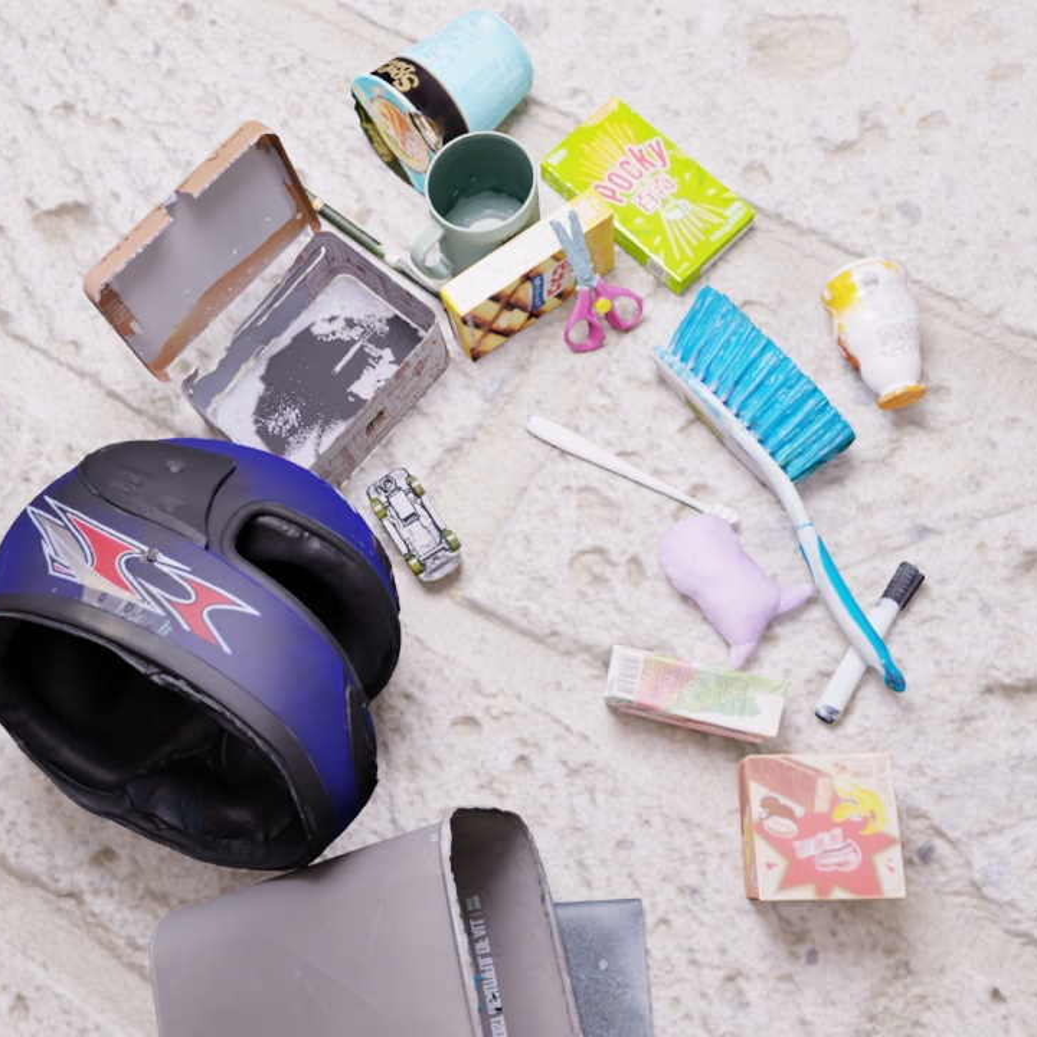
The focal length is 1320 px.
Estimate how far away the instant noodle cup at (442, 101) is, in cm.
105.5
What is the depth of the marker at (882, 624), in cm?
93.8
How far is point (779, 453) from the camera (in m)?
0.924
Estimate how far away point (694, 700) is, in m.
0.906
